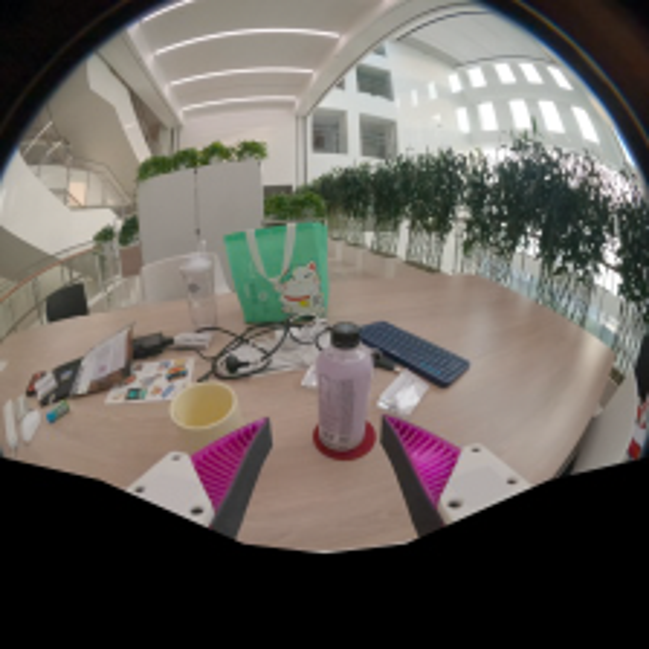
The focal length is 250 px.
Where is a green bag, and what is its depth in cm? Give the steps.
Position in the image: (279, 273)
Edge pixels: (233, 279), (325, 266)
Span in pixels = √((325 - 233)² + (279 - 266)²) = 93 px
Real span ≈ 24.6 cm
Distance = focal length · real span / span in pixels = 250 · 24.6 / 93 = 66.1 cm
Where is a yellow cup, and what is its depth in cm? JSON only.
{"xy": [207, 409], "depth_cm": 32.2}
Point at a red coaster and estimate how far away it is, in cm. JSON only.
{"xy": [369, 436], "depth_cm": 33.5}
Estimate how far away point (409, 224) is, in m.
3.00
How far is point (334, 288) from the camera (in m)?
1.02
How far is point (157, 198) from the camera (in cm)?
215.6
